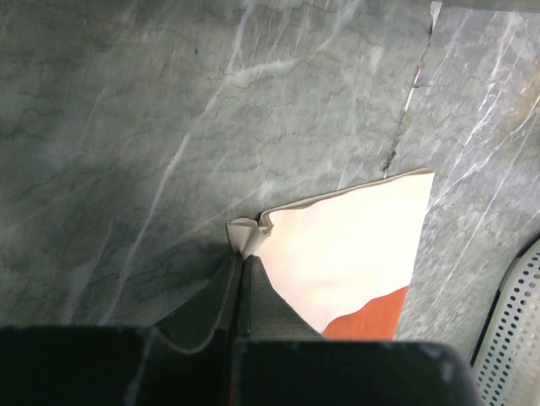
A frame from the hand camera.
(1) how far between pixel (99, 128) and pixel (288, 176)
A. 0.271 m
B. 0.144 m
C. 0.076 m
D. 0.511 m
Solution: C
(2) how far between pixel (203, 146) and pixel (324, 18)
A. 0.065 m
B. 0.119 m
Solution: A
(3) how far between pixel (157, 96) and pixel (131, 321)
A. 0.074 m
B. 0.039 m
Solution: A
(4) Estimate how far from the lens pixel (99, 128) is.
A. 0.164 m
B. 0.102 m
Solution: B
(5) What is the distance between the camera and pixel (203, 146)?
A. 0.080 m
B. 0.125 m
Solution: B
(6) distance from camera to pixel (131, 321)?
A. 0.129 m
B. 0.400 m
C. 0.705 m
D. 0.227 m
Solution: A
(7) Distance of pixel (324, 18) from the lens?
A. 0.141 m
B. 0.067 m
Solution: A
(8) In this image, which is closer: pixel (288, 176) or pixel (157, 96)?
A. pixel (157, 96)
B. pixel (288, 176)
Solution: A
